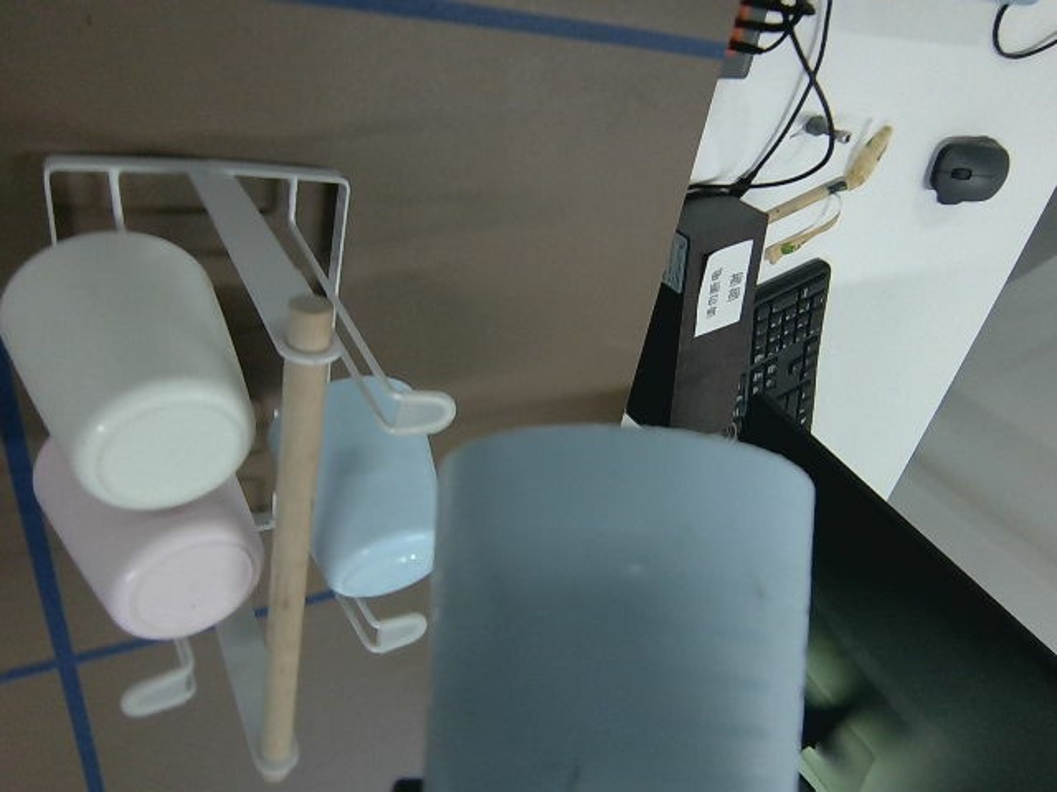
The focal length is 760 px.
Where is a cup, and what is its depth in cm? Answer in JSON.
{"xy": [111, 322], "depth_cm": 25.3}
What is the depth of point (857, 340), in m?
0.905
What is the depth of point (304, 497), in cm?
26.6
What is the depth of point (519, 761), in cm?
9.0
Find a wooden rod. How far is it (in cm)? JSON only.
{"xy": [309, 330], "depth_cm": 23.2}
